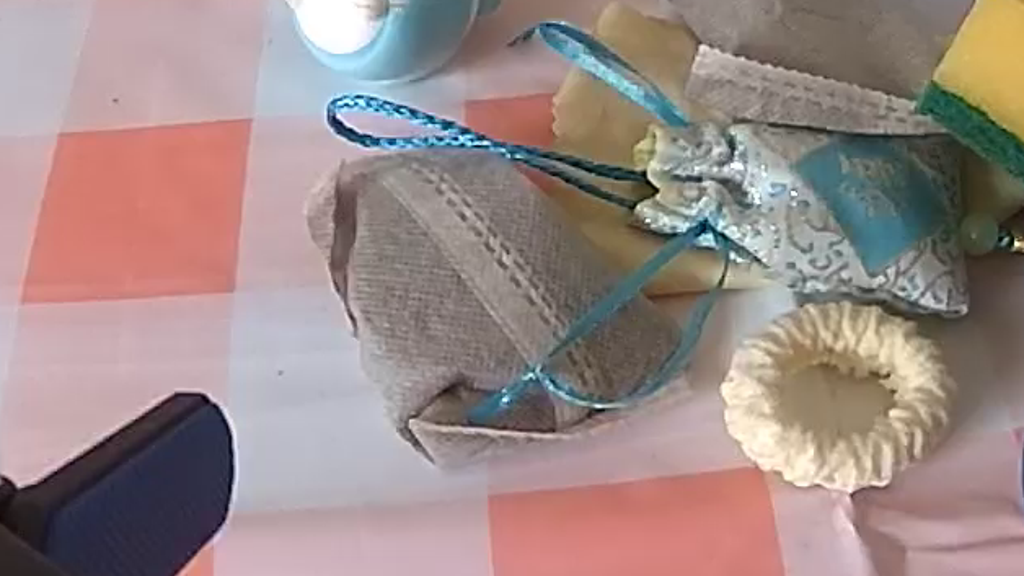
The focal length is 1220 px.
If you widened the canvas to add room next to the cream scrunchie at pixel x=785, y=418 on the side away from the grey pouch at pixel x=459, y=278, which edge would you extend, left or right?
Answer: right
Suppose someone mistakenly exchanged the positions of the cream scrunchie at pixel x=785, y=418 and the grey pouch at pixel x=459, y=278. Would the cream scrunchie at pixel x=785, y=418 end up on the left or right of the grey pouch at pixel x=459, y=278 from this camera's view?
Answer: left
